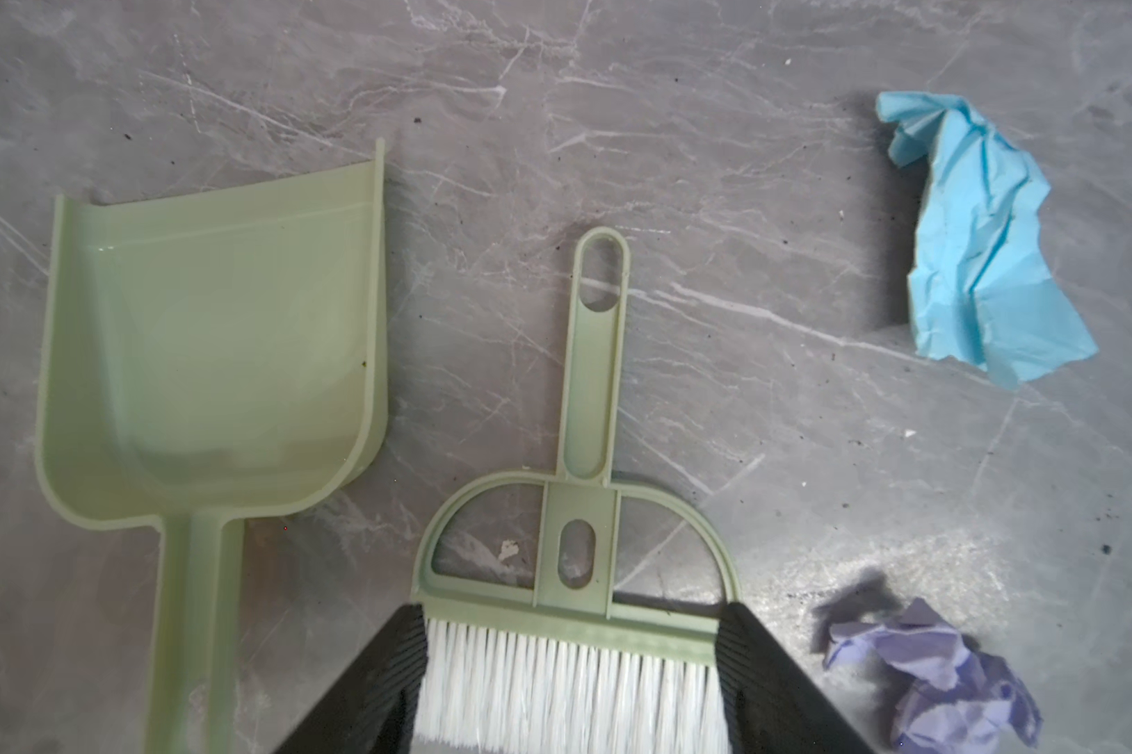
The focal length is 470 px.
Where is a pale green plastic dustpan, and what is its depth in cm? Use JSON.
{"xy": [211, 395], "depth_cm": 17.7}
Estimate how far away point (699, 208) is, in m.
0.160
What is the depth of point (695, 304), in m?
0.159
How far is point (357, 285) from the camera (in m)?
0.172
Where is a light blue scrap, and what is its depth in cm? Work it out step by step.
Location: (989, 308)
Edge pixels: (930, 94), (1017, 384)
Apparent size = √((1017 − 930)² + (384 − 94)²) = 303 px
Physical size ≈ 8.1 cm
Depth = focal length × physical size / apparent size = 470 × 8.1 / 303 = 12.6 cm
